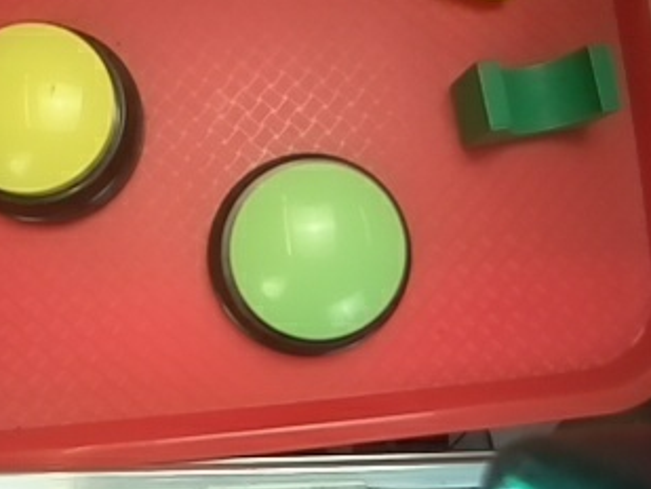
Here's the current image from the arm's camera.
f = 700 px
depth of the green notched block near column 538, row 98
33 cm.

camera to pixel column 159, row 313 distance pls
30 cm.

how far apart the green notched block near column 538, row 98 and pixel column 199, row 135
15 cm.

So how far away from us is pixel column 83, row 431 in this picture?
29 cm.

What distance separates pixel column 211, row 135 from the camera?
31 cm.

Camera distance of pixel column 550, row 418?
31 cm.

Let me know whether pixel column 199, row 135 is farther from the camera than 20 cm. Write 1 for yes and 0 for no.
1

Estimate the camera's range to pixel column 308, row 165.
29 cm.

